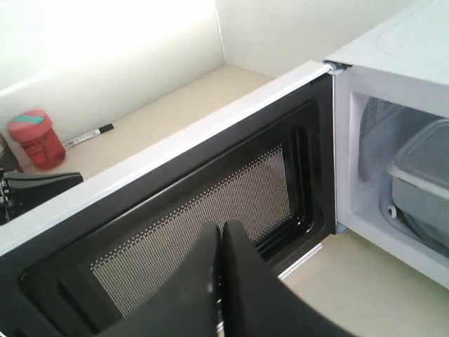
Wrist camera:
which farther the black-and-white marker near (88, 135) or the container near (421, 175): The black-and-white marker.
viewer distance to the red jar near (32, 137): 76.1 cm.
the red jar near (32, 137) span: 13.6 cm.
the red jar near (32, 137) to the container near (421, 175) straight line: 74.0 cm.
